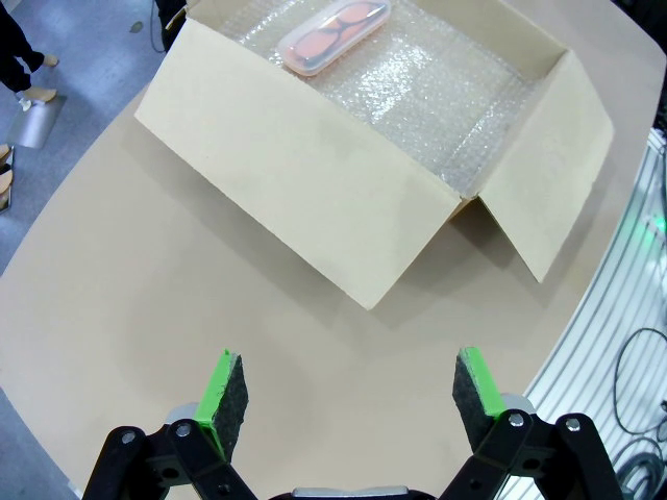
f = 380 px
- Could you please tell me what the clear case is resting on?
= On the bubble wrap.
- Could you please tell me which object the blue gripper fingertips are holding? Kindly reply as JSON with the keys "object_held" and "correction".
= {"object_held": null, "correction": "The gripper fingertips are green and black rather than blue, and they are not holding anything."}
- Estimate the true distance between the surface at x=145, y=268 and the open cardboard box near x=314, y=177. Answer in cm. Number only.
= 21.8
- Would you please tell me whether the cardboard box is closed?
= No, the cardboard box is open.
